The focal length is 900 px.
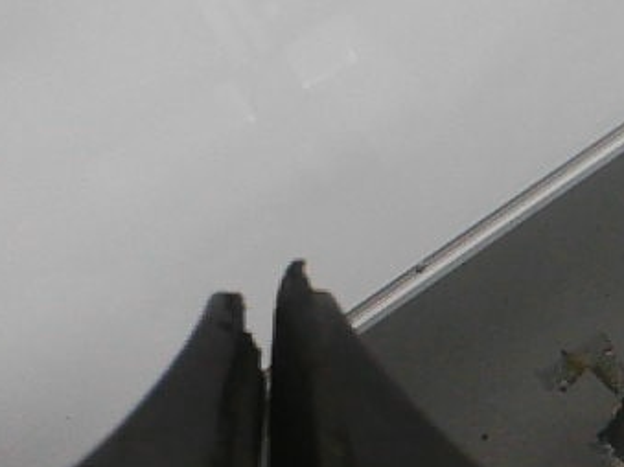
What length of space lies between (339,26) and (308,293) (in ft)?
0.872

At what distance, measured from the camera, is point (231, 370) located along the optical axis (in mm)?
102

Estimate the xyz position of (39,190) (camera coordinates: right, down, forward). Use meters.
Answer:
(-0.104, -0.016, 0.340)

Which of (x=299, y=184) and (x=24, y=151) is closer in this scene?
(x=24, y=151)

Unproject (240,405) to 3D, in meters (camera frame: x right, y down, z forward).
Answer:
(-0.008, 0.018, 0.098)

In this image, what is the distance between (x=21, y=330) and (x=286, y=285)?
0.273 meters

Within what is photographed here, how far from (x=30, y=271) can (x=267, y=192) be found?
105 millimetres

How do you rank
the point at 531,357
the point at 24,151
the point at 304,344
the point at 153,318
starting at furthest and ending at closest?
the point at 531,357, the point at 153,318, the point at 24,151, the point at 304,344

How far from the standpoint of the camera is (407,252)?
1.491 feet

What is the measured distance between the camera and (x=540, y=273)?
1.194 m

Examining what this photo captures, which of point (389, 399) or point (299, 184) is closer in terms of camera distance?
point (389, 399)

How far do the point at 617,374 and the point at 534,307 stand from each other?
0.123 meters

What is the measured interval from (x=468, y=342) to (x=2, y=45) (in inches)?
36.91

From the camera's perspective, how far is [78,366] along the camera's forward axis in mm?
392

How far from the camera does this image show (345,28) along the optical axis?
370mm

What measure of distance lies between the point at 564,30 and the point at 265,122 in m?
0.157

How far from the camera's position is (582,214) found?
1217mm

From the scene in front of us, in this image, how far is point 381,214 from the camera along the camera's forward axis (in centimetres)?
43.2

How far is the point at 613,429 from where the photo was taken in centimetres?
113.3

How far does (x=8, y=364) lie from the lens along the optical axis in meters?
0.374

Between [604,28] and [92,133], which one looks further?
[604,28]

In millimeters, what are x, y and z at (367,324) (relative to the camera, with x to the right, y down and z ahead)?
(28, 46, 467)

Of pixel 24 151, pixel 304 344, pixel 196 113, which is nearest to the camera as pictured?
pixel 304 344
